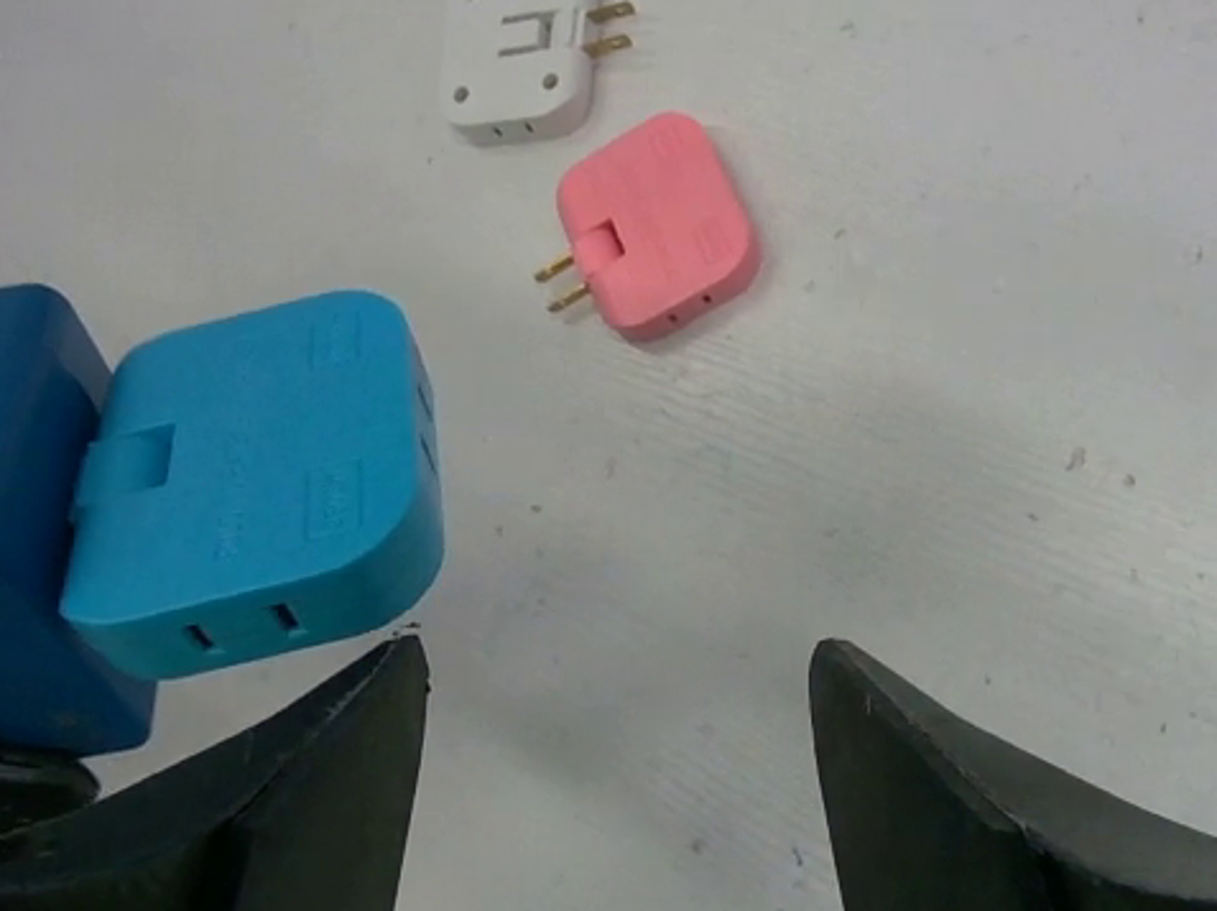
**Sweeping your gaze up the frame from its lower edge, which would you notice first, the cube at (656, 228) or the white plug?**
the cube

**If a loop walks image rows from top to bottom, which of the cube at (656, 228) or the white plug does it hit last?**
the cube

